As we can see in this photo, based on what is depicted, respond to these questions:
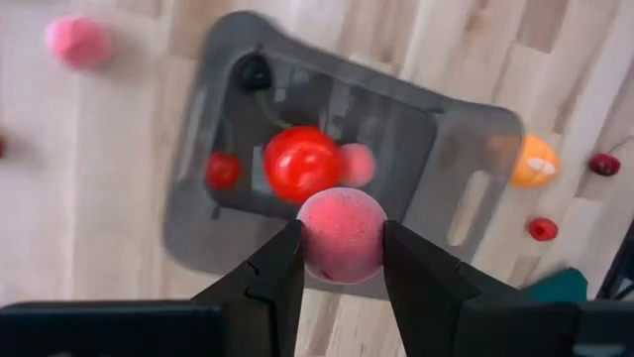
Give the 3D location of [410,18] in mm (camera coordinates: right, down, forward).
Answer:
(71, -126, 247)

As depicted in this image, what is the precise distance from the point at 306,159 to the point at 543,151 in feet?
0.673

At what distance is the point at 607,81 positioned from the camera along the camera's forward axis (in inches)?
11.71

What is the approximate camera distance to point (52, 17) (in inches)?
7.89

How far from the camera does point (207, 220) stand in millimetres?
257

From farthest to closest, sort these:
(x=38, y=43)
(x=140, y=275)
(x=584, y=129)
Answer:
(x=584, y=129) → (x=140, y=275) → (x=38, y=43)

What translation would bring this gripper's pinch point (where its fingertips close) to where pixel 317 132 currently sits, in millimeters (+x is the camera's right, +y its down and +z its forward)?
(-11, -53, 112)

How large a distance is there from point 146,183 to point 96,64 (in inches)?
3.39

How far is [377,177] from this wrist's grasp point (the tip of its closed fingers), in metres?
0.174

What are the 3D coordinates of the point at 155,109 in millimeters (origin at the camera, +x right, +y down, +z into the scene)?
(-117, -51, 227)

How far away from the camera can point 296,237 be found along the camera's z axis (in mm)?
90

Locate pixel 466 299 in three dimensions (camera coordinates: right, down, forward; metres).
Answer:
(0.027, 0.022, 0.059)

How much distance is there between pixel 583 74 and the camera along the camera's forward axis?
0.953ft

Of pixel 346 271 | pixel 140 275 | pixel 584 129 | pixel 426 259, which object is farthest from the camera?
pixel 584 129

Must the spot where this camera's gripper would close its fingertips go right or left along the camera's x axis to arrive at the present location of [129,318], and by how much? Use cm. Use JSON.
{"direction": "left", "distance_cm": 3.1}

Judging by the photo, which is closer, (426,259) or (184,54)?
(426,259)

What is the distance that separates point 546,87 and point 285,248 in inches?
12.31

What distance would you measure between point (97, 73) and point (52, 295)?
175 mm

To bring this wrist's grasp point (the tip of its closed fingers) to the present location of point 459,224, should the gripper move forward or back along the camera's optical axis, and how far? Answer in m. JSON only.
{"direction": "forward", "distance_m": 0.125}

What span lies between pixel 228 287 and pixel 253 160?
196mm

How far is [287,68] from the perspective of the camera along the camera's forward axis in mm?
238

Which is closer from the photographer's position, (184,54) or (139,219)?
(184,54)

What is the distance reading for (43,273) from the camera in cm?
24.2

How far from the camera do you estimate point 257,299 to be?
5.7 cm

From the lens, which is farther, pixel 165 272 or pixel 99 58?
pixel 165 272

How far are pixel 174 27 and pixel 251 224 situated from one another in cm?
15.4

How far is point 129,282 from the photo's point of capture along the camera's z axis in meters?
0.258
